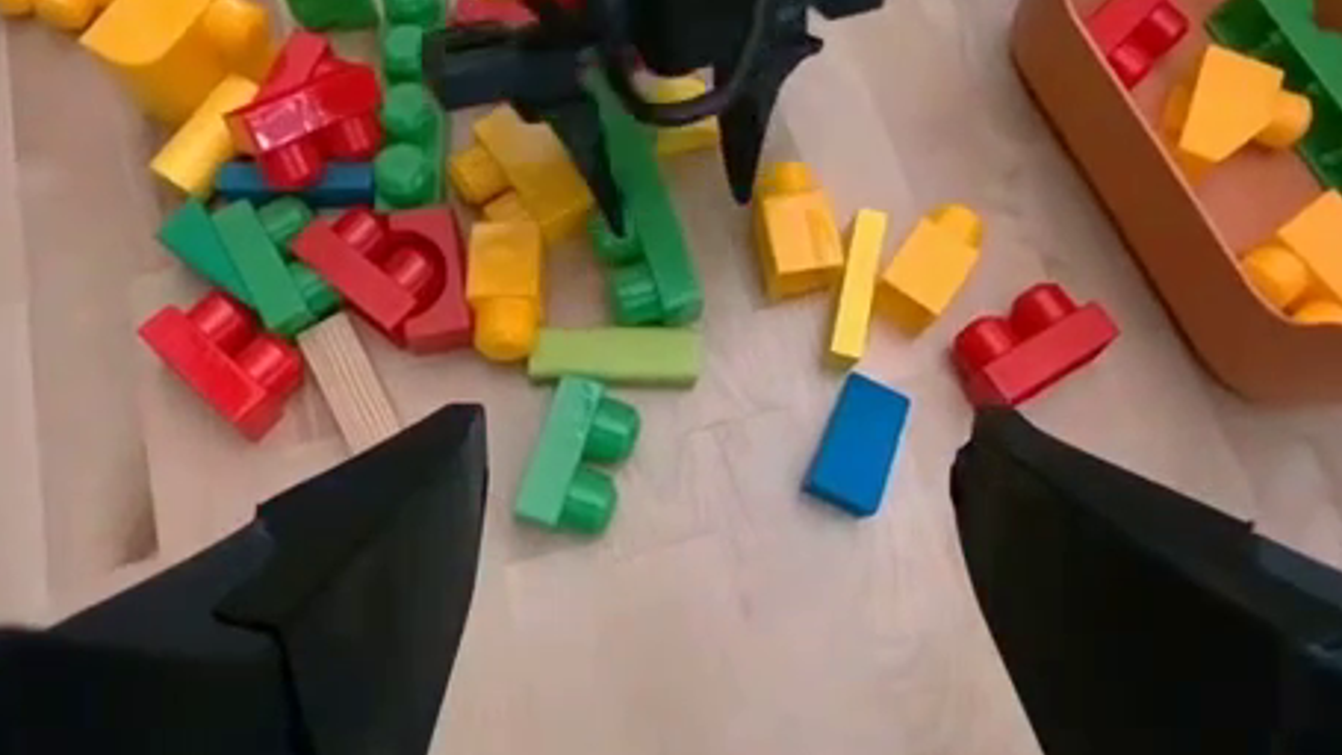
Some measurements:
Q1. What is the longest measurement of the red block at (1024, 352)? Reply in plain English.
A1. Based on the photo, the length of the red block at (1024, 352) is estimated at 6.6 centimetres.

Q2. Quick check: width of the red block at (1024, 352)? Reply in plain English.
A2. The breadth of the red block at (1024, 352) is about 3.8 centimetres.

